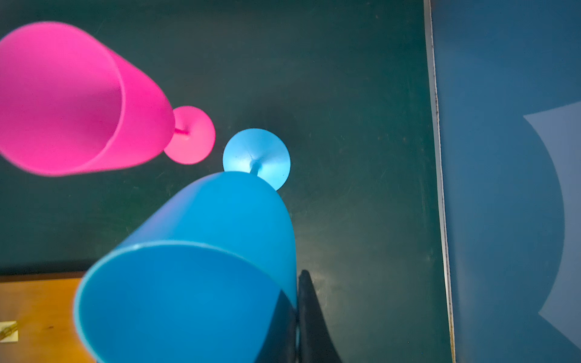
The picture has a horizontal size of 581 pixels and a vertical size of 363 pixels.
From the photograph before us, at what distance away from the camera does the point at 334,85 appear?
29.1cm

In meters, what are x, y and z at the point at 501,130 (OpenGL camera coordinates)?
(0.272, 0.042, -0.265)

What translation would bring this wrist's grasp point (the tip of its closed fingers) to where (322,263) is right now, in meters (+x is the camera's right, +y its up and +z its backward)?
(0.045, -0.082, -0.202)

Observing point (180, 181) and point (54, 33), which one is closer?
point (54, 33)

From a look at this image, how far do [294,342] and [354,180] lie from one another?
249 mm

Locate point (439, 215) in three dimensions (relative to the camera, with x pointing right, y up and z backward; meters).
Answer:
(0.219, -0.069, -0.304)

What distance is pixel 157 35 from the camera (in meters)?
0.277

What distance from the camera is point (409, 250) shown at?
0.994ft

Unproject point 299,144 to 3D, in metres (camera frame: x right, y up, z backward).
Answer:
(0.010, 0.029, -0.290)

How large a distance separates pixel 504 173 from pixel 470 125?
0.076 metres

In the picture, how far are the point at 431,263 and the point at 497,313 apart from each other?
4.17 inches

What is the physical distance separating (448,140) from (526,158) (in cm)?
10.0

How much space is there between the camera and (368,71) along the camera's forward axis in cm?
29.3

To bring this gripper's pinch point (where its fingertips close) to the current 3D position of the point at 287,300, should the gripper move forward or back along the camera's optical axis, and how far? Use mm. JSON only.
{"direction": "back", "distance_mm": 18}

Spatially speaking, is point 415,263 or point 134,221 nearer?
point 134,221

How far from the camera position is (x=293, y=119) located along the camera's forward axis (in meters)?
0.289

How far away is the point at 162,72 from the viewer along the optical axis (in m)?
0.279

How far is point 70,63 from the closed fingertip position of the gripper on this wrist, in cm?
19.3

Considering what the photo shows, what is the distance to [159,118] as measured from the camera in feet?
0.516

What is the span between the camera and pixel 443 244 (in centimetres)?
30.8

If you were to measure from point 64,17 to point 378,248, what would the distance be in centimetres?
52.2

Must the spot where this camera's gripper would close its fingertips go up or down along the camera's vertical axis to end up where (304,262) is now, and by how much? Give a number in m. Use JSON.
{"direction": "down", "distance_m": 0.080}

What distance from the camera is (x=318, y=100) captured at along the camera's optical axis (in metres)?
0.290

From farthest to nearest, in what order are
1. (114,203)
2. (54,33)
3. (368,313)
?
(368,313) > (114,203) > (54,33)

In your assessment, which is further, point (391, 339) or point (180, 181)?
point (391, 339)

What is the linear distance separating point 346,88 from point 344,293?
279 millimetres

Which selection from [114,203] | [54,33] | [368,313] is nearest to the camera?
[54,33]
